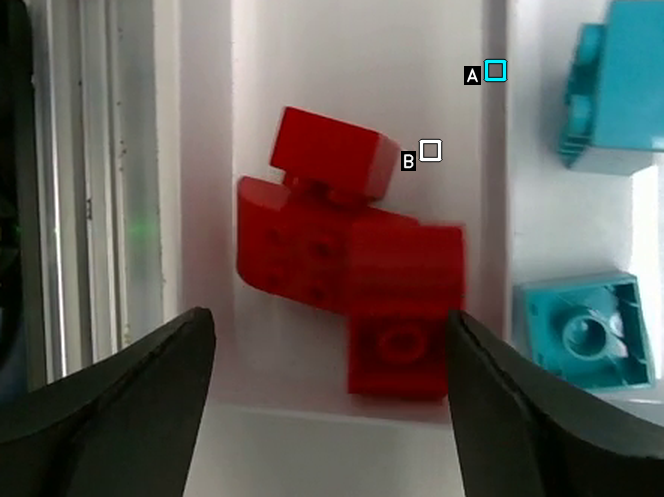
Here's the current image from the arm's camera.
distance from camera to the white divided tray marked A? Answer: 18.9 centimetres
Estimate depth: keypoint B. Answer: 19.7 centimetres
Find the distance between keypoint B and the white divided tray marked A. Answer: 3.2 centimetres
